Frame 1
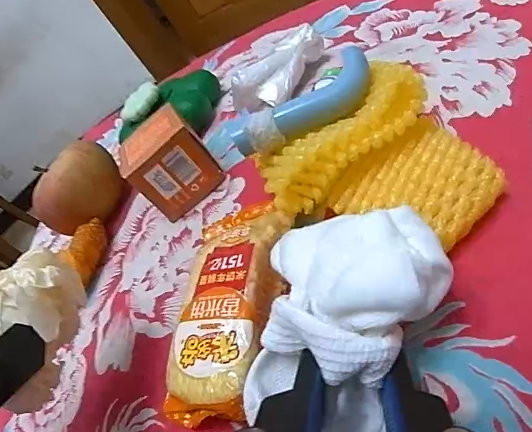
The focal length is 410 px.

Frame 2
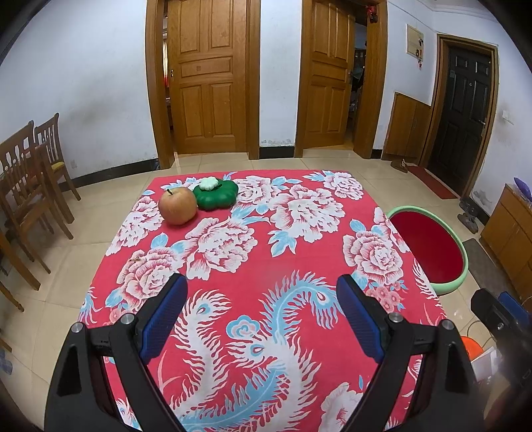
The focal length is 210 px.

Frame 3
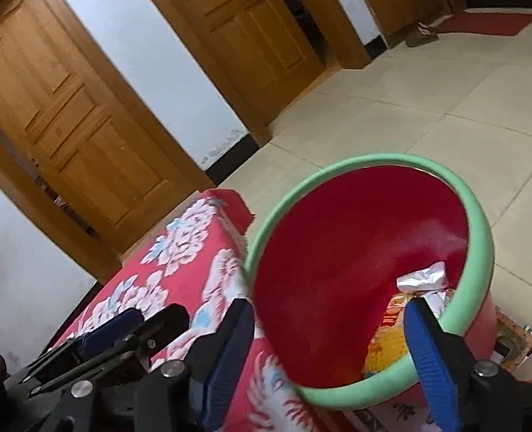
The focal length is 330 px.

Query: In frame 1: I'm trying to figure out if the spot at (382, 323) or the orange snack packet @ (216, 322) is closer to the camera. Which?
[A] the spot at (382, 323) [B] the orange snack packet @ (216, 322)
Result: A
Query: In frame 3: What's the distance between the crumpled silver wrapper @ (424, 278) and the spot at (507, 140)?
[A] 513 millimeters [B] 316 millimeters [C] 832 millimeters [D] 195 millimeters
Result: C
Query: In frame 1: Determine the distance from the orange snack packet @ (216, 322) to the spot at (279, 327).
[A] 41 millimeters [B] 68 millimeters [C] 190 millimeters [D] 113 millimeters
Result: A
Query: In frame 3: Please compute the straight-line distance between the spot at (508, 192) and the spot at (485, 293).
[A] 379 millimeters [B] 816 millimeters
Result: B
